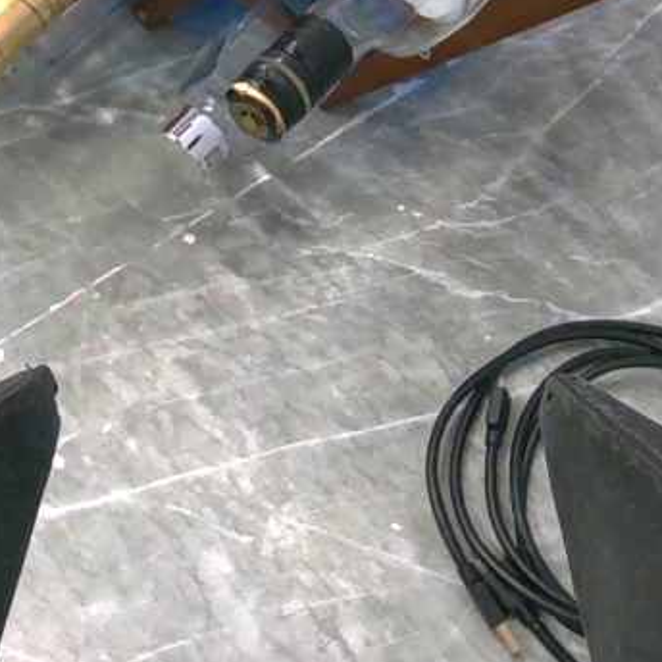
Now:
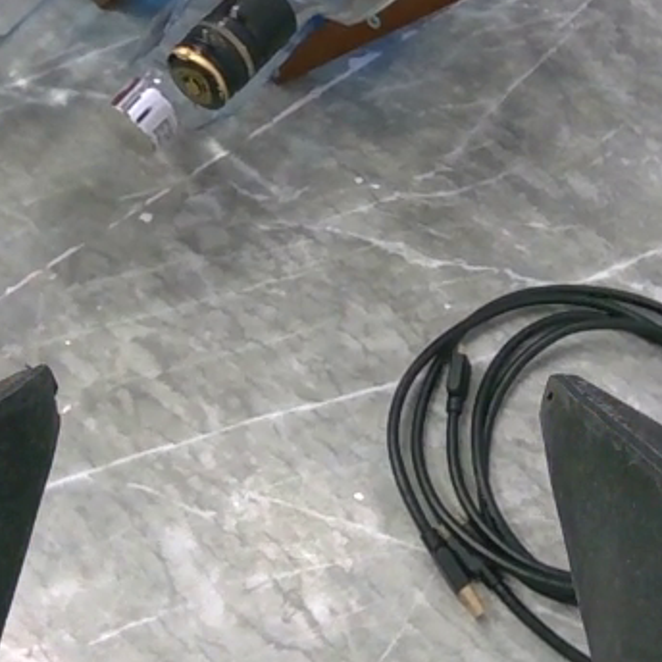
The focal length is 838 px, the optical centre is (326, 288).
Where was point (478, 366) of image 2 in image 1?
[517, 400]
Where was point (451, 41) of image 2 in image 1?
[496, 69]
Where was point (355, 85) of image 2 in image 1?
[399, 112]
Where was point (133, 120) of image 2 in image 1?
[184, 146]
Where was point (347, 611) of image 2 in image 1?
[382, 642]
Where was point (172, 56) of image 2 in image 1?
[230, 91]
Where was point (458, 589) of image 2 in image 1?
[494, 625]
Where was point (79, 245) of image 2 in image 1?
[123, 264]
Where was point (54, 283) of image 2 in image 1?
[98, 302]
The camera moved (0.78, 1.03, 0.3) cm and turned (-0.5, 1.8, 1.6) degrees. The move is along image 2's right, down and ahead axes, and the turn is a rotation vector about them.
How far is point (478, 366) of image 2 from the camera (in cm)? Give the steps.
In image 1: (517, 400)
Lens distortion: small
Without the rotation = (517, 400) rotated by (0.5, -1.8, -1.6) degrees = (492, 387)
Shift in y = 387 - 366 = 21 px
Pixels from centre = 387 - 288 = 99 px
Depth = (focal length * move down - pixels from centre * move ahead) / shift = (838 * 1.03 - 99 * 0.3) / 21 = (863.14 - 29.7) / 21 = 833.44 / 21 = 39.7 cm
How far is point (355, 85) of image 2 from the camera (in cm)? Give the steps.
In image 1: (399, 112)
Lens distortion: small
Without the rotation = (399, 112) rotated by (0.5, -1.8, -1.6) degrees = (368, 103)
Shift in y = 103 - 85 = 18 px
Pixels from centre = 103 - 288 = -185 px
Depth = (focal length * move down - pixels from centre * move ahead) / shift = (838 * 1.03 - (-185) * 0.3) / 18 = (863.14 - (-55.5)) / 18 = 918.64 / 18 = 51.0 cm
